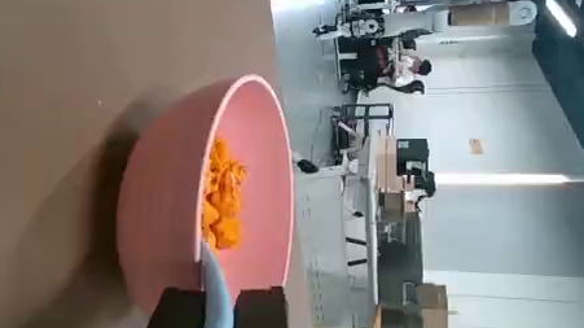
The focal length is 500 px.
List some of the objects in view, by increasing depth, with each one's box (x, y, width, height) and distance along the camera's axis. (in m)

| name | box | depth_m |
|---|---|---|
| pink bowl | [117, 75, 177, 239] | 0.185 |
| orange food pieces | [202, 137, 44, 113] | 0.278 |
| cardboard box | [373, 136, 28, 55] | 2.571 |
| ceiling light | [435, 172, 139, 15] | 5.749 |

